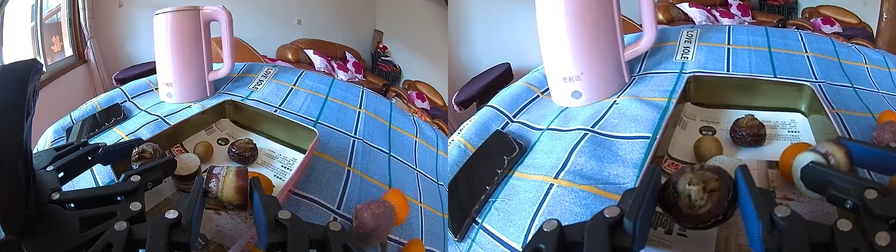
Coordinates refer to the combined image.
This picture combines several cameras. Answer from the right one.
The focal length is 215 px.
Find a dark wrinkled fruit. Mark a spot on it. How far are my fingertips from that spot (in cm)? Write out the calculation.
Where the fingertips would meet: at (696, 172), depth ≈ 13.1 cm
Dark wrinkled fruit: at (748, 131), depth ≈ 19.6 cm
Ahead = object depth - fingertip depth = 19.6 - 13.1 = 6.5 cm
Right of the fingertips ≈ 4.8 cm
Down from the fingertips ≈ -2.1 cm
Total distance = √(ahead² + right² + down²) = √(6.5² + 4.8² + (-2.1)²) = 8.3 cm
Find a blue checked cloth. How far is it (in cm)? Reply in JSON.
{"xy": [581, 151], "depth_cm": 19.1}
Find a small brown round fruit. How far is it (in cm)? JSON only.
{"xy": [708, 149], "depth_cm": 17.7}
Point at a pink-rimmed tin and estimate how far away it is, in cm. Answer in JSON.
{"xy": [668, 119], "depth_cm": 17.0}
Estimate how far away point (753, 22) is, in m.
2.777
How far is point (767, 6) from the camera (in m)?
3.418
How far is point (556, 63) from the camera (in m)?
0.245
